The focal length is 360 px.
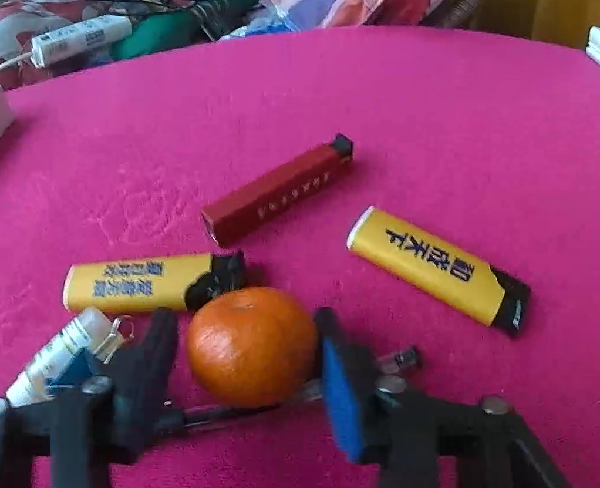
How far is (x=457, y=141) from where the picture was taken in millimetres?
194

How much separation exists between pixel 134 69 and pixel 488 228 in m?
0.31

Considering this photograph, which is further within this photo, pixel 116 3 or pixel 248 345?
pixel 116 3

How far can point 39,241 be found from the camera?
16.4cm

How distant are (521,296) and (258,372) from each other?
103mm

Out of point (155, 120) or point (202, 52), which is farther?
point (202, 52)

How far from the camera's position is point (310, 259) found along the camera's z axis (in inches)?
6.03

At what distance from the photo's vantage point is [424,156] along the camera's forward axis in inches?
7.40

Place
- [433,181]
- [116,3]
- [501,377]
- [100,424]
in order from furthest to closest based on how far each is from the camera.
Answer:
[116,3]
[433,181]
[501,377]
[100,424]

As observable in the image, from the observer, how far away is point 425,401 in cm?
7.6

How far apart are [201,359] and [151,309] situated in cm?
4.6

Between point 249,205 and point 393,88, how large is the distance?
147mm

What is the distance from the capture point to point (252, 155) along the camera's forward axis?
0.19 meters

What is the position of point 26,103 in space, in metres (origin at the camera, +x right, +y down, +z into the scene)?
(-0.275, -0.142, 0.270)

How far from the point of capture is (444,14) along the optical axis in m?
0.30

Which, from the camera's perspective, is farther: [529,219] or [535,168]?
[535,168]

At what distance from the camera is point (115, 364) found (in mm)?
83

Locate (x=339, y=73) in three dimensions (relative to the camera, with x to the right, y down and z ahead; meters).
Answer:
(0.032, -0.123, 0.243)

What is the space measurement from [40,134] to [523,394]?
352 millimetres

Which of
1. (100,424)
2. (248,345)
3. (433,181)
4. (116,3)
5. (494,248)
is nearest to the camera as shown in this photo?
(100,424)

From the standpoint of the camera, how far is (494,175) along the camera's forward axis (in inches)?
6.99

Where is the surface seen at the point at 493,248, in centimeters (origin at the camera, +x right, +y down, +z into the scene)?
(9.0, 0.3, 15.1)

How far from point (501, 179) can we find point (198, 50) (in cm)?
27.0
